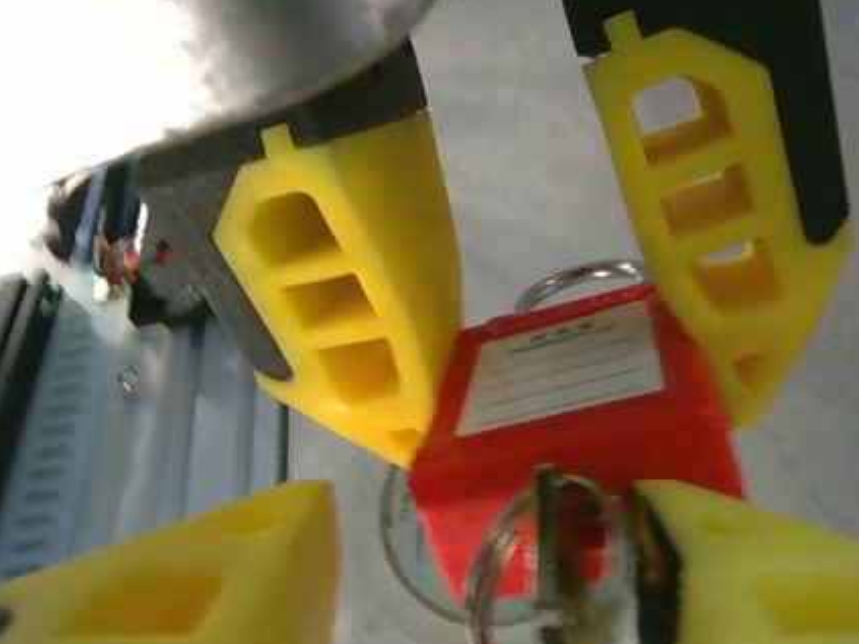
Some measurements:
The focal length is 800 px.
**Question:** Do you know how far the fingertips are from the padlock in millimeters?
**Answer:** 16 millimetres

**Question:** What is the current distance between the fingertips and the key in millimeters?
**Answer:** 14 millimetres

